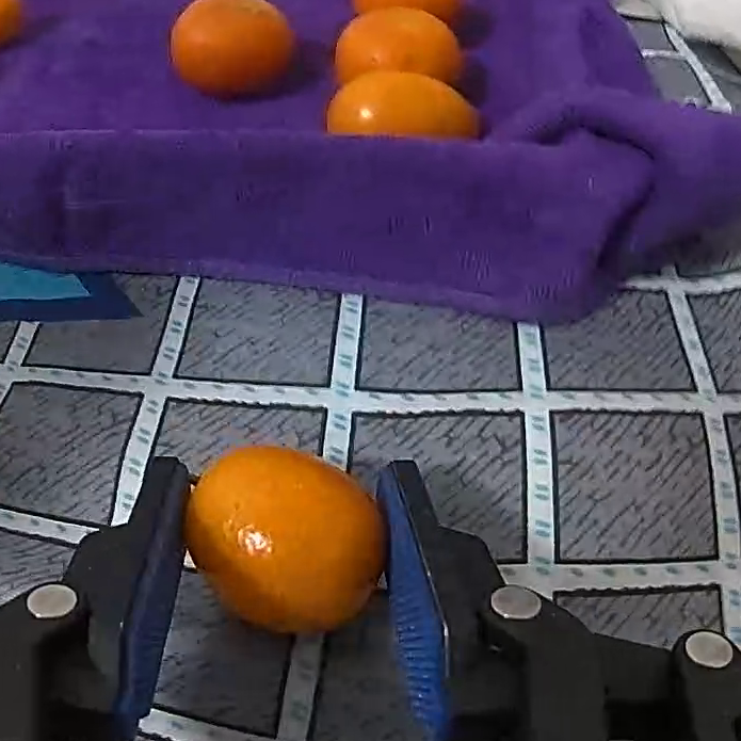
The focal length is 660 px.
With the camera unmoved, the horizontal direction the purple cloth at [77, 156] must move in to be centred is right.
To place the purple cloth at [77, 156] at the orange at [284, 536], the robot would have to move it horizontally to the right in the image.
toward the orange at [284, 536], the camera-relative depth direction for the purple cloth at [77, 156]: closer
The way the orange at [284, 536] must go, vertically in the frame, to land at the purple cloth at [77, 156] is up.
